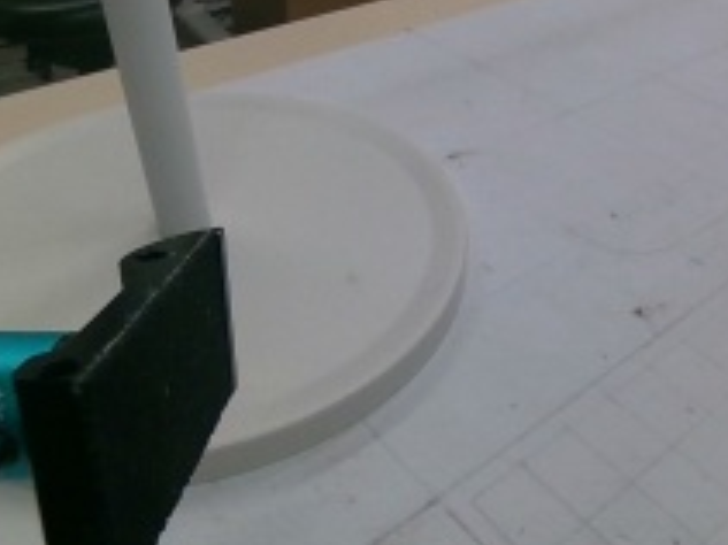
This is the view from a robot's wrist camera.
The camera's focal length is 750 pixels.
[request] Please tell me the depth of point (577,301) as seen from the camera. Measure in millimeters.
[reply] 264
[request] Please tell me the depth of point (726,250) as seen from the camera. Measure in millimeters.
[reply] 286
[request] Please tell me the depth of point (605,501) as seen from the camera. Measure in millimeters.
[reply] 203
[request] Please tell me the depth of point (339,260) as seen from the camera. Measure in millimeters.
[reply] 267
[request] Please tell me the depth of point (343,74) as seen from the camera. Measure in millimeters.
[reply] 403
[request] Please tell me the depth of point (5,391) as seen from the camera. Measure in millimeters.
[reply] 81
